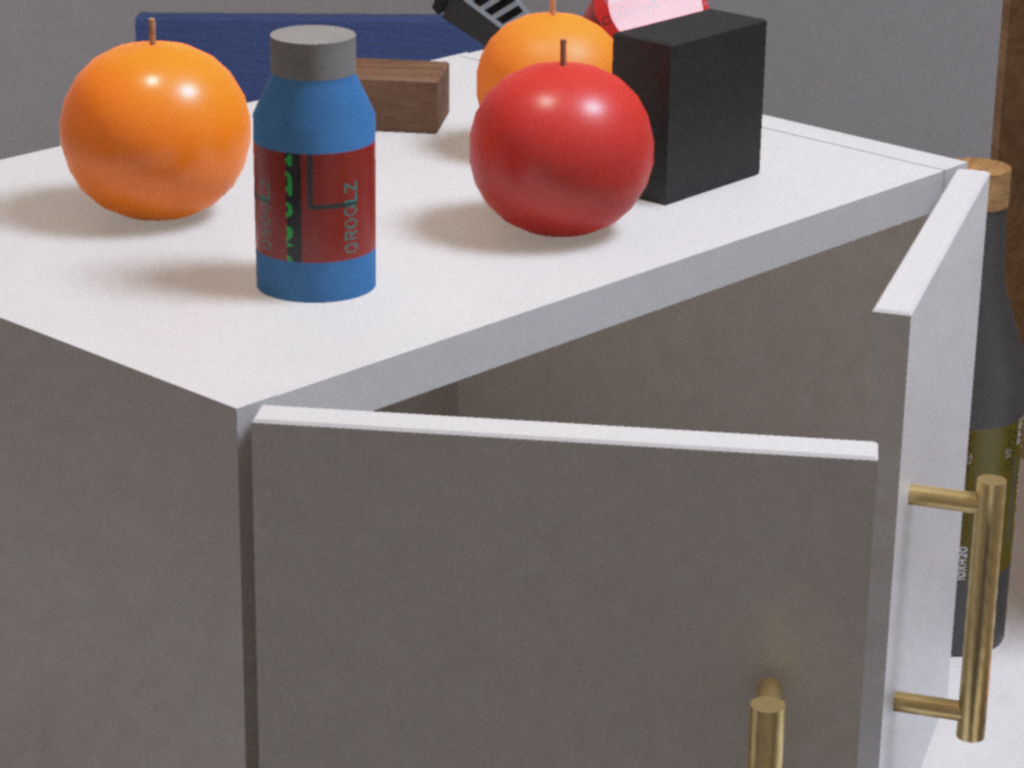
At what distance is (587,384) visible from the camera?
1.27 metres

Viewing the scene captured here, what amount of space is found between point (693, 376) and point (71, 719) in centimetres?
39.7

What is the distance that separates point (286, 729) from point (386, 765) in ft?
0.12

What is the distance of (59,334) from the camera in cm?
88.7

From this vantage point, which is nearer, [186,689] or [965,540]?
[186,689]

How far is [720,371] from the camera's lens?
1211mm

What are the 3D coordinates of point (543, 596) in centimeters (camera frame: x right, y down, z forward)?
(1.0, 6.7, 82.5)

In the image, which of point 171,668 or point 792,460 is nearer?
point 792,460

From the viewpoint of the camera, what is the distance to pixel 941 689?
1.16m

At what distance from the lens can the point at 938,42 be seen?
4.90 metres

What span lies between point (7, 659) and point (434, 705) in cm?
19.6

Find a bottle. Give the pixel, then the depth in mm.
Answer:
[314,170], 906 mm

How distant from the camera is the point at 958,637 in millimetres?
1221

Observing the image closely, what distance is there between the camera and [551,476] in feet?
2.66

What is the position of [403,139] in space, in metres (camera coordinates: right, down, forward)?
(-0.047, -0.106, 1.131)

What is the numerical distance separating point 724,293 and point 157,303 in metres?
0.36

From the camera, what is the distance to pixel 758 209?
1.04 meters

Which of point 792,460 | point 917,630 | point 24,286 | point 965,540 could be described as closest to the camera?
point 792,460
